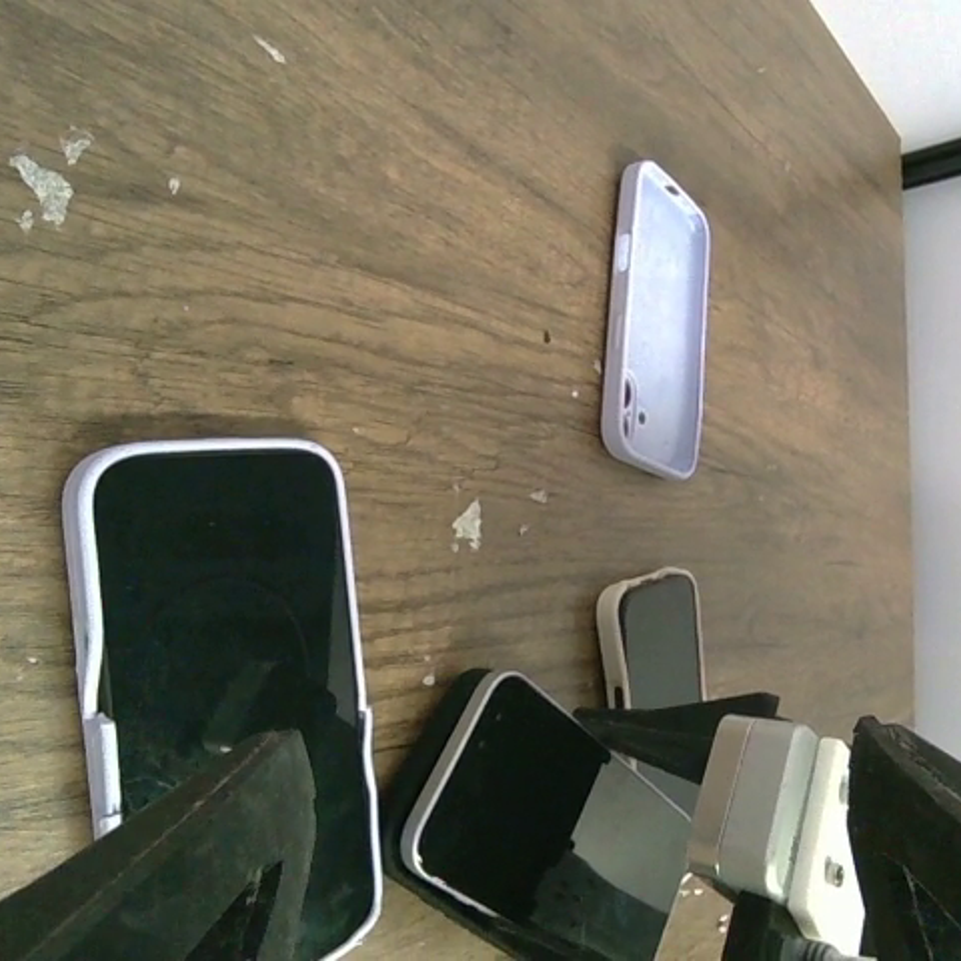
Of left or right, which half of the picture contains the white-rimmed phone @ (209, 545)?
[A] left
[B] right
A

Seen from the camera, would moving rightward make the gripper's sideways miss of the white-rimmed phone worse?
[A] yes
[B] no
A

